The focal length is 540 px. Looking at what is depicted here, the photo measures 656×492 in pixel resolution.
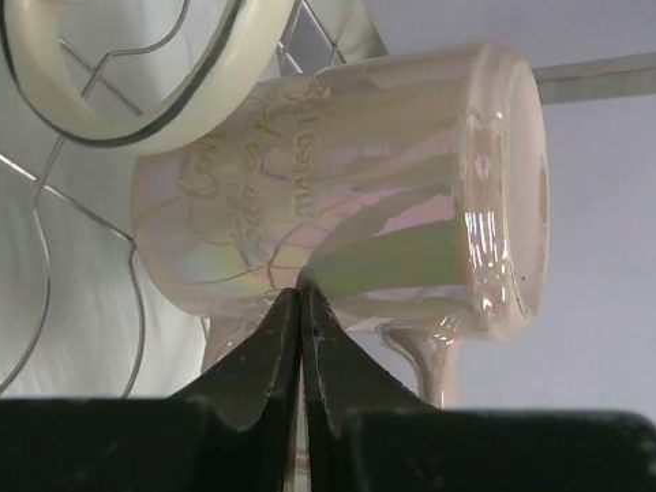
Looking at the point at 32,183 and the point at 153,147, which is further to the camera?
the point at 32,183

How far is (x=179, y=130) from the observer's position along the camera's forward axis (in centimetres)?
10.0

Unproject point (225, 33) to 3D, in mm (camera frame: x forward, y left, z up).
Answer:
(90, 18, 37)

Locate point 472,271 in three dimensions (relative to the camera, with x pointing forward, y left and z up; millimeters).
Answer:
(121, -32, -6)

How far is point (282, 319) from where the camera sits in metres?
0.112

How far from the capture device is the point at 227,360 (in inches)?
3.61

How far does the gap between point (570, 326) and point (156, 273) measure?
11.61 inches

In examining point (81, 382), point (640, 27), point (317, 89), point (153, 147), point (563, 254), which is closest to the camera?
point (153, 147)

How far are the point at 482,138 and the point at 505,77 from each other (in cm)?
1.9

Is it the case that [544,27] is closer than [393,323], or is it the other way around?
[393,323]

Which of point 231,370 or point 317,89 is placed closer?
point 231,370

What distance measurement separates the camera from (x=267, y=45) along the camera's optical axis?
0.314 feet

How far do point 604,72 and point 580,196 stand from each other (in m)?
0.094

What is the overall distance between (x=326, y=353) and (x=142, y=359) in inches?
4.29

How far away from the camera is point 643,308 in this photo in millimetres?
332

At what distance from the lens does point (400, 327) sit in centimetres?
14.0

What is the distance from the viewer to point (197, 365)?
0.205m

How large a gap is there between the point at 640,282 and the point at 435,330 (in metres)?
0.252

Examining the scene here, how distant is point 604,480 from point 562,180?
1.079 ft

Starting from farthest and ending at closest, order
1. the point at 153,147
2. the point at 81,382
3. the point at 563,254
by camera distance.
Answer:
the point at 563,254, the point at 81,382, the point at 153,147

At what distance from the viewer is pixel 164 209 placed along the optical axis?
143 millimetres

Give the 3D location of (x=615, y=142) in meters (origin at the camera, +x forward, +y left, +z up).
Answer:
(0.311, -0.167, 0.060)

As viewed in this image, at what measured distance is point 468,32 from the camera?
33.2cm
